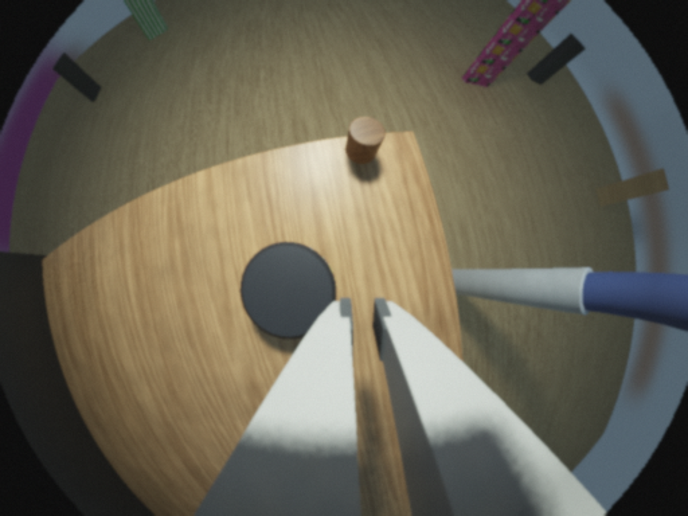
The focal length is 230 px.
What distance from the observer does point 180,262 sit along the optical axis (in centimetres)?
20.7

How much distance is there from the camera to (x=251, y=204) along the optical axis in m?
0.22

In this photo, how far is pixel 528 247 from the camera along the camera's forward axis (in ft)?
3.29

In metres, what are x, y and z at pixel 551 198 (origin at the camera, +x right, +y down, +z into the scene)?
(1.415, -0.407, 1.053)

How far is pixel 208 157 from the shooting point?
0.86 metres

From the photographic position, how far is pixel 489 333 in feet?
3.12

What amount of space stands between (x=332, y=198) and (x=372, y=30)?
67.13 inches

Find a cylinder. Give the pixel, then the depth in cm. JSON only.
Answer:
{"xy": [364, 140], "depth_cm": 18.9}

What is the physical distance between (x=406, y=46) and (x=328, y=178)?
5.246ft

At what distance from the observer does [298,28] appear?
3.102ft

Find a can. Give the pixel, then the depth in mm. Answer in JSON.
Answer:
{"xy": [286, 289], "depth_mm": 183}

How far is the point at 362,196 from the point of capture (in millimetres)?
229

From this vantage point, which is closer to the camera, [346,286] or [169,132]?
[346,286]

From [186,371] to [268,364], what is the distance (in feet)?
0.36

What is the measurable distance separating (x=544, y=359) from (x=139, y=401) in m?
1.90

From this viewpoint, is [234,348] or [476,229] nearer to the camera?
[234,348]

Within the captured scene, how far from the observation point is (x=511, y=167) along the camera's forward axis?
3.344ft

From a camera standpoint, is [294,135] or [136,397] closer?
[136,397]

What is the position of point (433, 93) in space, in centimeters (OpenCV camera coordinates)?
(51.2, -94.3, 99.3)
